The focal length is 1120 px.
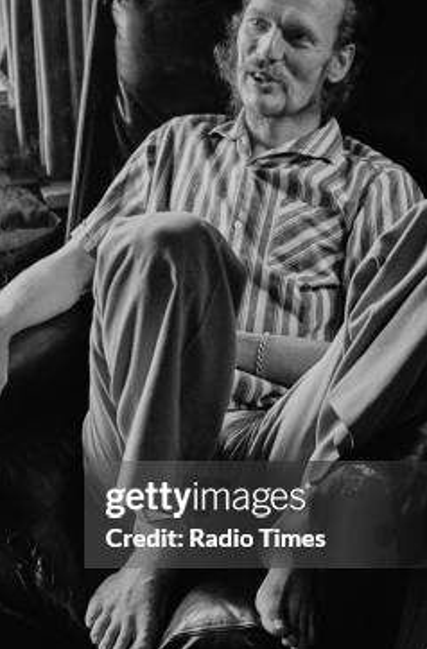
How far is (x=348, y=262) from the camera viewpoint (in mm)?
1620

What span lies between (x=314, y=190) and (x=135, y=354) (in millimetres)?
412

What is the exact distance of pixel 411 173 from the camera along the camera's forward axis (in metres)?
1.74

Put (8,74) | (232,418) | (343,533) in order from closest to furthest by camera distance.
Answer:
1. (343,533)
2. (232,418)
3. (8,74)

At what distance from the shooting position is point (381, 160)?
1701mm

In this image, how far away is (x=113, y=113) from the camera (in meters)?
1.95

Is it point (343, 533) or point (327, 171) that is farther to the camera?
point (327, 171)

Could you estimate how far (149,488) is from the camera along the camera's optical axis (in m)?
1.49

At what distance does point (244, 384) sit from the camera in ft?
5.23

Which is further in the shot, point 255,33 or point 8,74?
point 8,74

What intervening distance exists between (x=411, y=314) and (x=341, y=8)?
595 millimetres

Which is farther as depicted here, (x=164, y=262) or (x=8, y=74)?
(x=8, y=74)

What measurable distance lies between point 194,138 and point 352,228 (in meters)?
0.30

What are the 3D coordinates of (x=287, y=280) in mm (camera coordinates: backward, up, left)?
(-1638, 64, -108)

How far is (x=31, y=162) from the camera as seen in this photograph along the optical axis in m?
2.28

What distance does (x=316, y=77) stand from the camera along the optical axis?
66.7 inches

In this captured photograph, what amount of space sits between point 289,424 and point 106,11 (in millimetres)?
870

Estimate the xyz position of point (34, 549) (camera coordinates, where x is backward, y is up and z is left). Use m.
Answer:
(-1.48, -0.30, 0.24)

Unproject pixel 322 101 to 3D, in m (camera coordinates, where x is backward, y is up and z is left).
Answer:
(-1.72, 0.34, -0.17)

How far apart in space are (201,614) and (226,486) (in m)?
0.20

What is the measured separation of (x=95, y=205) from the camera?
6.41ft

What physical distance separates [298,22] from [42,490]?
78 centimetres

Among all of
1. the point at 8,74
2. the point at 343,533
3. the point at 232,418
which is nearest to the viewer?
the point at 343,533
